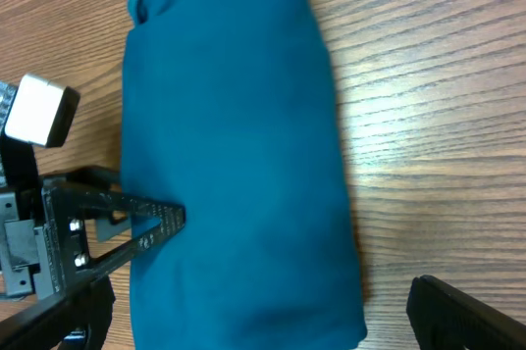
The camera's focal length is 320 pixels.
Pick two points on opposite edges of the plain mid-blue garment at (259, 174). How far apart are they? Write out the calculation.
Real size ~ 17.5 cm
Opposite edges: (123, 184), (342, 169)
Size in pixels = sqrt((342 - 123)**2 + (184 - 169)**2) = 220 px
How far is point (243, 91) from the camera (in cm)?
22.4
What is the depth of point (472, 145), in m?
0.209
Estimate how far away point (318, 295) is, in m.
0.217
